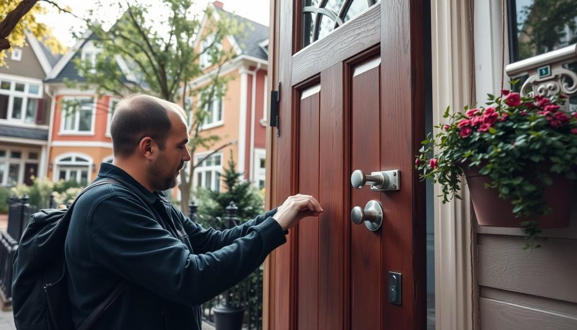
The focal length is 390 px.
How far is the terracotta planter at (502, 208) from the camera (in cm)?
97.7
